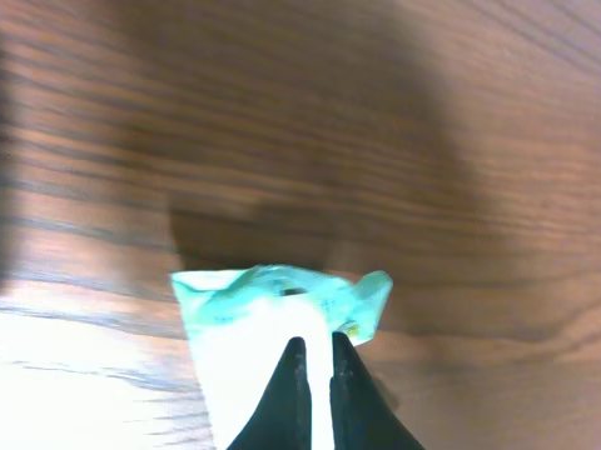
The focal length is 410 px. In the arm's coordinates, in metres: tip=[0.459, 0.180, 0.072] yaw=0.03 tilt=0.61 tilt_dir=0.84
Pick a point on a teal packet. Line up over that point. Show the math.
Teal packet: at (253, 306)
Where the gripper would land: (236, 317)
Error right in the picture ≈ 0.006 m
Error up in the picture ≈ 0.004 m
Picture right, in the arm's axes = (cos(yaw), sin(yaw)) = (cos(0.03), sin(0.03)) = (1.000, 0.030)
Picture up, in the arm's axes = (-sin(yaw), cos(yaw)) = (-0.030, 1.000)
Move = error right × picture right + error up × picture up = 0.006 × (1.000, 0.030) + 0.004 × (-0.030, 1.000) = (0.006, 0.004) m
Goal = tip + move = (0.459, 0.180) + (0.006, 0.004) = (0.465, 0.184) m
Length of the move = √(0.006² + 0.004²) = 0.007 m
Lined up already (within 0.02 m)? 0.007 < 0.02, so yes
